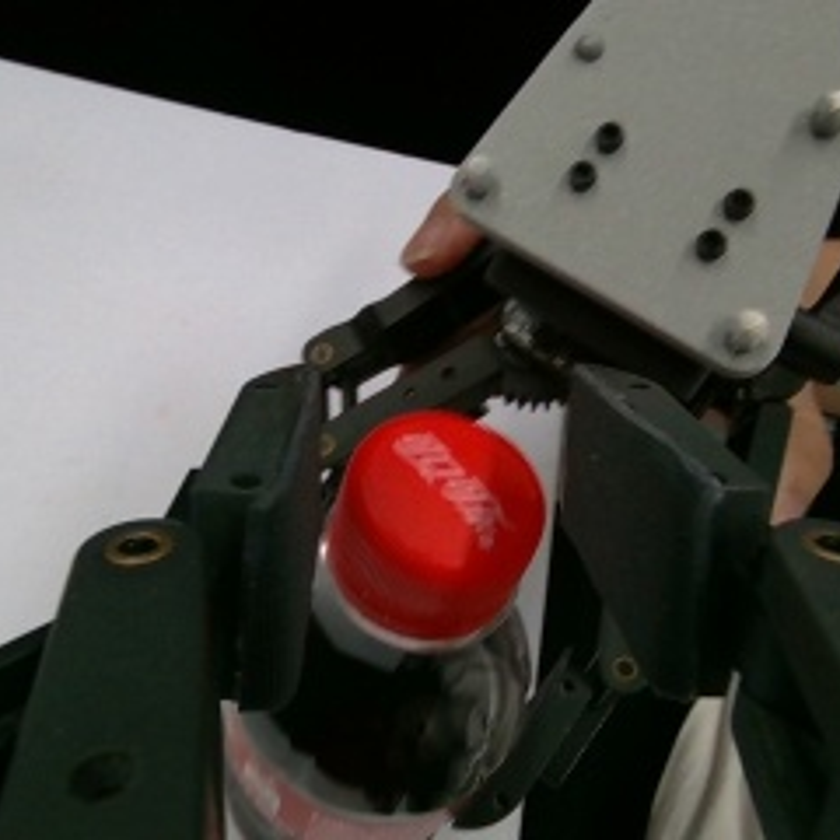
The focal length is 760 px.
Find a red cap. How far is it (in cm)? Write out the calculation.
Position in the image: (439, 509)
Edge pixels: (381, 629), (482, 428)
Apparent span = √((482 − 381)² + (629 − 428)²) = 225 px
Physical span ≈ 3.5 cm
Distance = focal length × physical span ÷ apparent span = 760 × 3.5 ÷ 225 = 11.8 cm
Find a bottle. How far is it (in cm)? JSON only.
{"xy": [362, 761], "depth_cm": 13.0}
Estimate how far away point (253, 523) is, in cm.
7.5
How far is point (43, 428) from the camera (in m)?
0.331
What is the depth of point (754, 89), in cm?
11.0
